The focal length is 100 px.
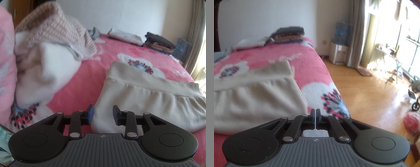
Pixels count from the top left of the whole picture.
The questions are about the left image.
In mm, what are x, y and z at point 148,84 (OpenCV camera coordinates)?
(134, -1, 261)

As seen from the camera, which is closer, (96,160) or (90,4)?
(96,160)

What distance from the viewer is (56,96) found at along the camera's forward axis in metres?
0.22

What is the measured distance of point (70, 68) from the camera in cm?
24.6

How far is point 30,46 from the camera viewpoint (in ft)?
0.55

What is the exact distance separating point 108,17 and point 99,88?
1542 mm

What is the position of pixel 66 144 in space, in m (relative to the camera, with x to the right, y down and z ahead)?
(-0.024, 0.040, 0.051)

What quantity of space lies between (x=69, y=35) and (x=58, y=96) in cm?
17.6

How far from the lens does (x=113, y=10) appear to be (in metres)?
1.23

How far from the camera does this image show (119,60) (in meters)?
0.41

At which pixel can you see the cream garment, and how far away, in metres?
(147, 100), 0.224 metres

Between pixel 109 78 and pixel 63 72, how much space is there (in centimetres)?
11.7

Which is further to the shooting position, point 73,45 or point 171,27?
point 171,27

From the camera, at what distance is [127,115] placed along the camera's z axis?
0.312 feet

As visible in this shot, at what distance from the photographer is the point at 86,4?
1.18 meters

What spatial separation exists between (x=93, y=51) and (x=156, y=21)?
5.077 ft

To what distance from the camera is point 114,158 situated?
4.1 centimetres

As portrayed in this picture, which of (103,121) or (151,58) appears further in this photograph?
(151,58)
